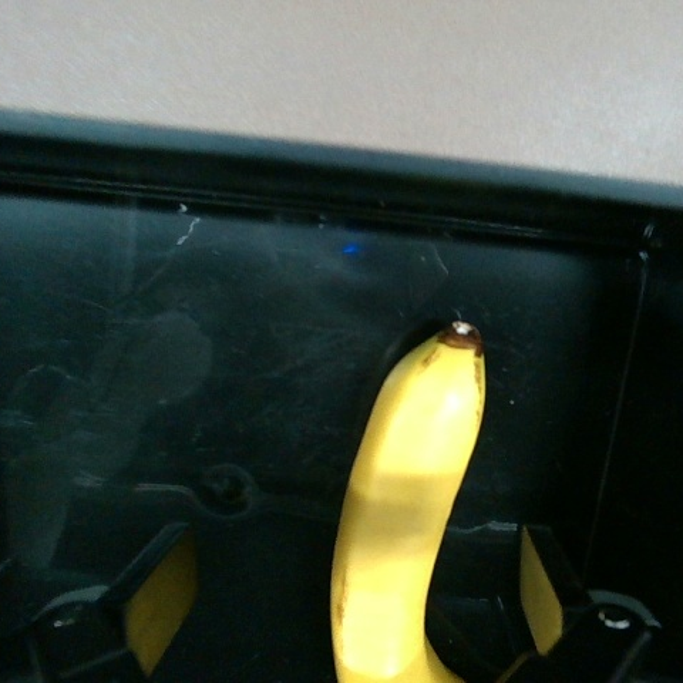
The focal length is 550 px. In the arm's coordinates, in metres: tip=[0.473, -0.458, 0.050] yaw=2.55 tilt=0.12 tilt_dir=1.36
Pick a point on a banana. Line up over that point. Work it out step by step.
Banana: at (411, 468)
Spot straight below the gripper: (359, 532)
Offset right in the image ≈ 0.017 m
Offset up in the image ≈ 0.023 m
Image right, in the arm's axes = (cos(yaw), sin(yaw)) = (cos(2.55), sin(2.55)) = (-0.830, 0.558)
Image up, in the arm's axes = (-sin(yaw), cos(yaw)) = (-0.558, -0.830)
Move = offset right × image right + offset up × image up = 0.017 × (-0.830, 0.558) + 0.023 × (-0.558, -0.830) = (-0.027, -0.010) m
New position = tip + move = (0.473, -0.458) + (-0.027, -0.010) = (0.446, -0.468) m
Distance to move = √((-0.027)² + (-0.010)²) = 0.029 m
Already lined up (within 0.02 m)? 0.029 ≥ 0.02, so no
